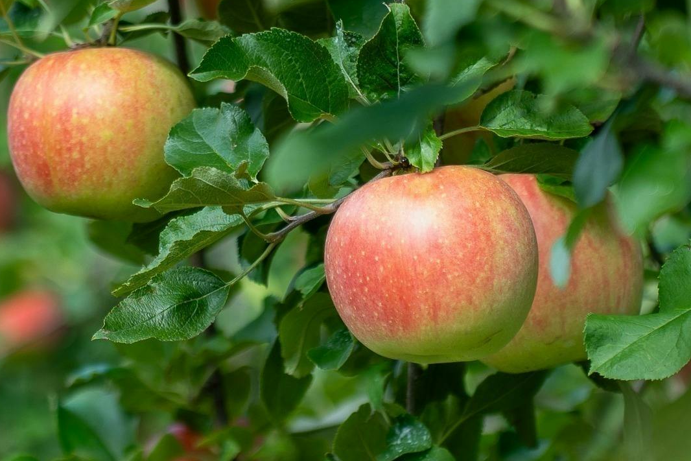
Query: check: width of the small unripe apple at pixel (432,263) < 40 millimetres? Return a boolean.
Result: false
